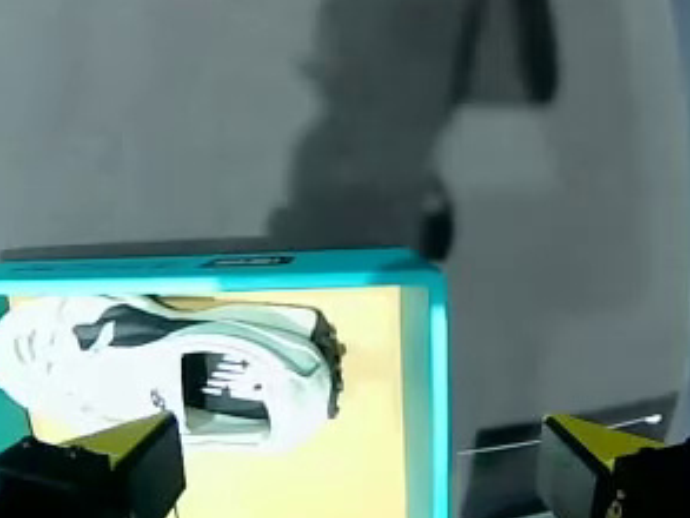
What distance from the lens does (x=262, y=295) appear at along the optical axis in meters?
0.382

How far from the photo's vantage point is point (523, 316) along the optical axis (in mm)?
389

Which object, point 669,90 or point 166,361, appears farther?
point 669,90

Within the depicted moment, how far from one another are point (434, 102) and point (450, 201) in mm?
79

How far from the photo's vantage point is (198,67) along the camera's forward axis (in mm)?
367

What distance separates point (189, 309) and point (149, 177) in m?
0.110

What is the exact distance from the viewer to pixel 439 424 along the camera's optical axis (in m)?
0.252

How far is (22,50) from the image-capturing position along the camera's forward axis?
1.191 feet

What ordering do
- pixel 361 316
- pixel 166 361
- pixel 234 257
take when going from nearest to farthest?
pixel 166 361, pixel 234 257, pixel 361 316

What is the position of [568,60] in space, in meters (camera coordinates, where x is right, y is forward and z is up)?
(0.186, 0.366, 0.168)

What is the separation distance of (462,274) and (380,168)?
105 millimetres

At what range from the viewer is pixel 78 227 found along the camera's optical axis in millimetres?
381

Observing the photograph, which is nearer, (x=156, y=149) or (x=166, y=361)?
(x=166, y=361)

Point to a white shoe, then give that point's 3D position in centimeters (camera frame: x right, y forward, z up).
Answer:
[154, 352], at (-12.0, 29.3, -5.8)

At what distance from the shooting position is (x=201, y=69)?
36.7cm

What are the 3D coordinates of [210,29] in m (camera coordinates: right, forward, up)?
(-0.111, 0.363, 0.184)

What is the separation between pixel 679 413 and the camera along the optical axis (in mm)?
403

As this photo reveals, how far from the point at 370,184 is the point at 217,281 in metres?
0.172
